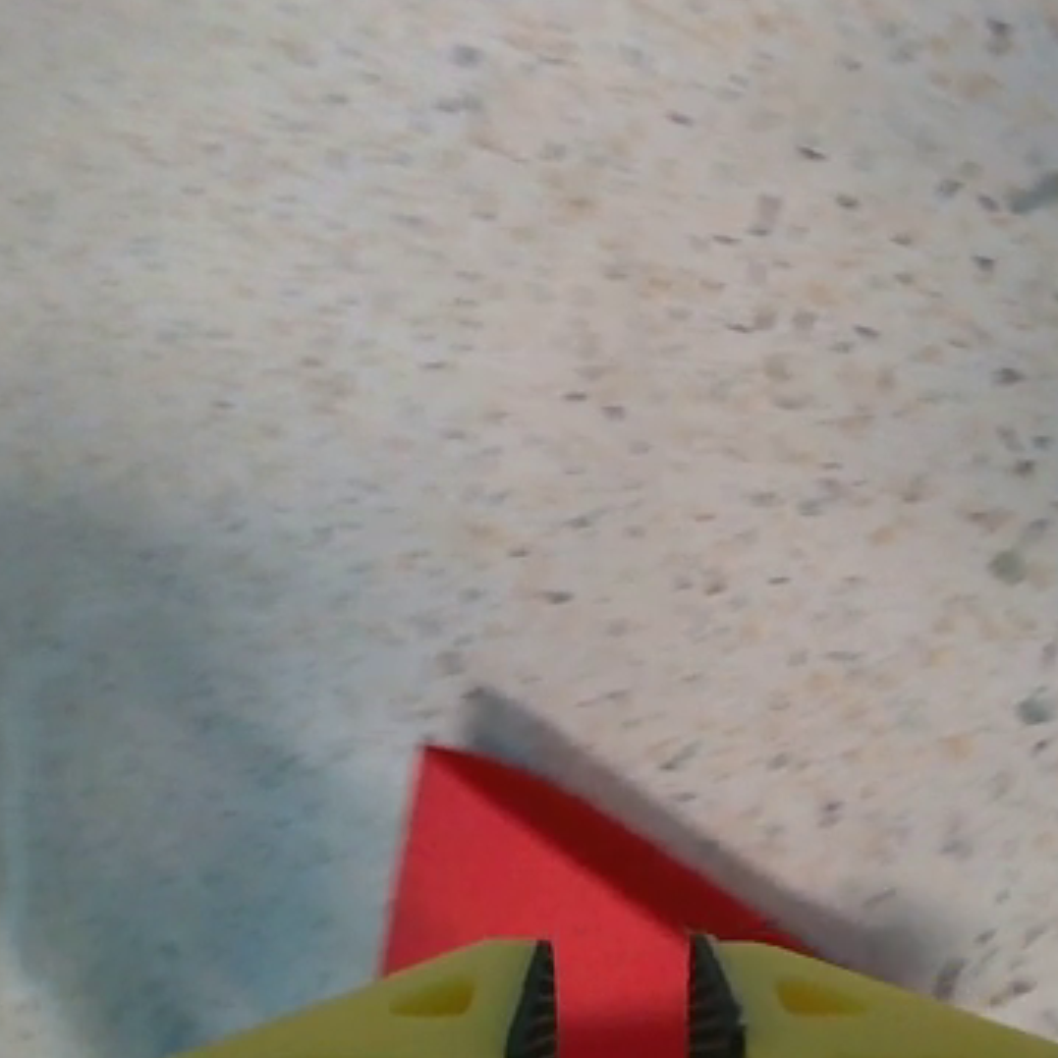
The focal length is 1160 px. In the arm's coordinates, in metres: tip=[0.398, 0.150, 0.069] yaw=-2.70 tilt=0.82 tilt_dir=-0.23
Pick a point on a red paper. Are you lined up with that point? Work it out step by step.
Red paper: at (505, 853)
Spot straight below the gripper: (958, 850)
Error right in the picture ≈ -0.067 m
Error up in the picture ≈ -0.008 m
Picture right, in the arm's axes = (cos(yaw), sin(yaw)) = (cos(-2.70), sin(-2.70)) = (-0.904, -0.427)
Picture up, in the arm's axes = (-sin(yaw), cos(yaw)) = (0.427, -0.904)
Move = error right · picture right + error up · picture up = -0.067 · (-0.904, -0.427) + (-0.008) · (0.427, -0.904) = (0.057, 0.036) m
Target = tip + move = (0.398, 0.150) + (0.057, 0.036) = (0.455, 0.186) m
Length of the move = √(0.057² + 0.036²) = 0.067 m
Lined up (within 0.02 m)? 0.067 ≥ 0.02, so no
